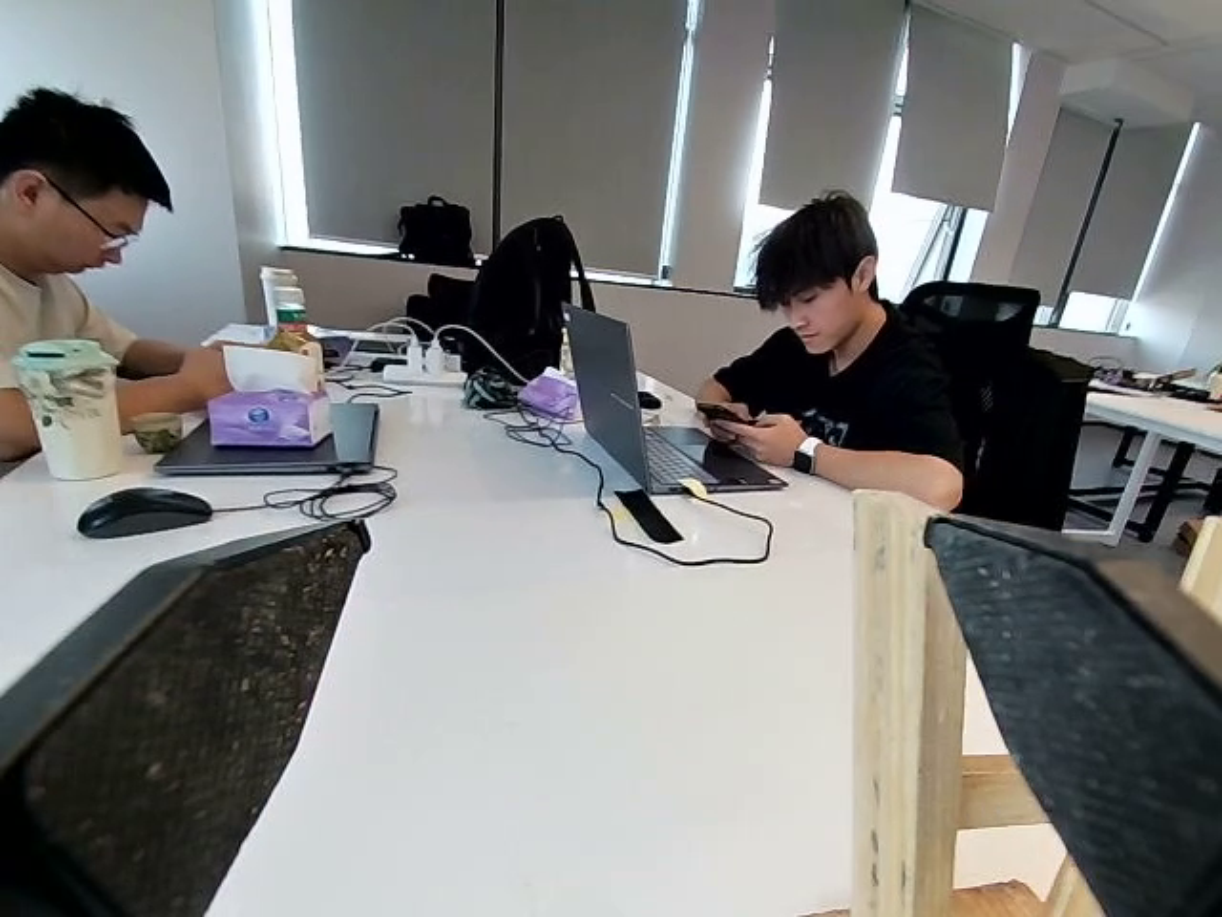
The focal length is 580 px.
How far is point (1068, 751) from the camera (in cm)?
6.2
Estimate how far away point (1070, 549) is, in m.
0.064
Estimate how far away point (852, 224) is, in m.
0.942
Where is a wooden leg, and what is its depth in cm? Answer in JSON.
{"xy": [909, 660], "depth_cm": 18.6}
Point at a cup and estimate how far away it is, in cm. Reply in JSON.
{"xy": [65, 377], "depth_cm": 60.9}
